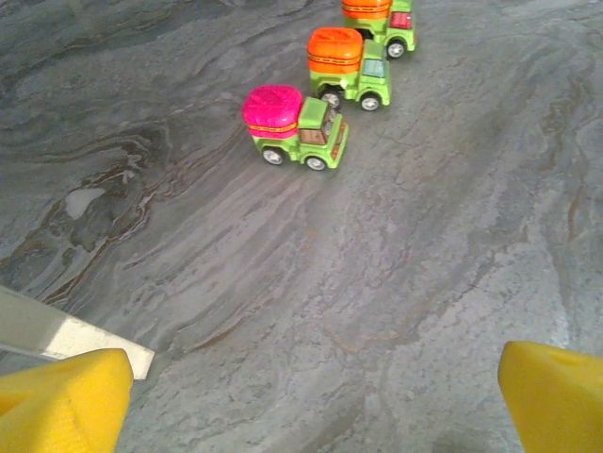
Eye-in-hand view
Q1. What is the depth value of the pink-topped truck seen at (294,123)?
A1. About 17.9 cm

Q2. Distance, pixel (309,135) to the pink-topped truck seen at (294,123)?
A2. About 0.9 cm

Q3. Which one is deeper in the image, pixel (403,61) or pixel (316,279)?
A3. Pixel (403,61)

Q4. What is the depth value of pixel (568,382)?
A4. About 7.0 cm

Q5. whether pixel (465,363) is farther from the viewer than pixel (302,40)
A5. No

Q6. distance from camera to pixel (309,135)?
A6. About 17.9 cm

